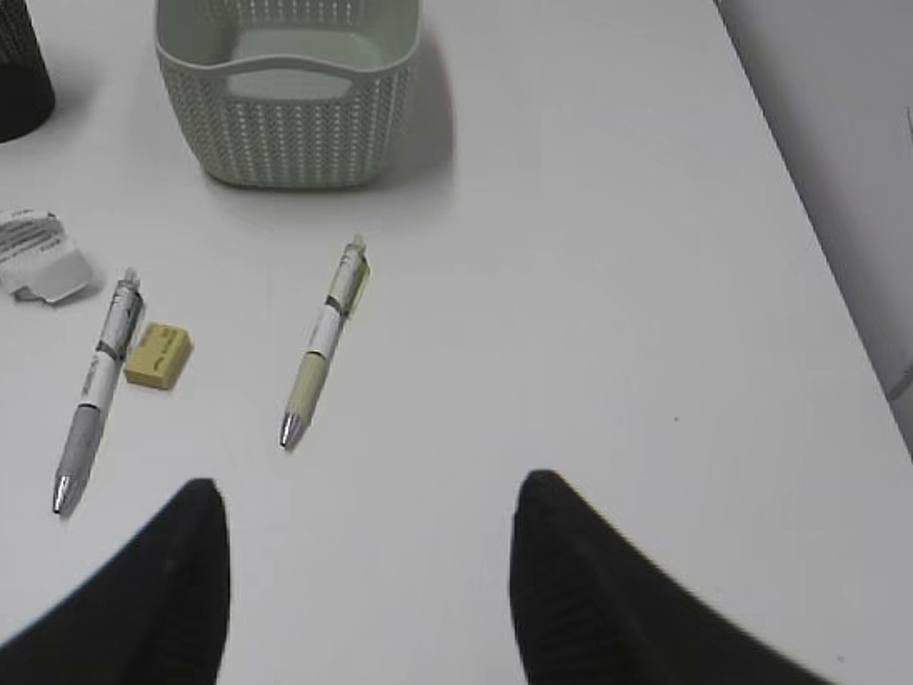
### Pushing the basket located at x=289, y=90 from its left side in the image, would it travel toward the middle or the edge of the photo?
the middle

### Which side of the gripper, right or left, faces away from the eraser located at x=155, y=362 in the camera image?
right

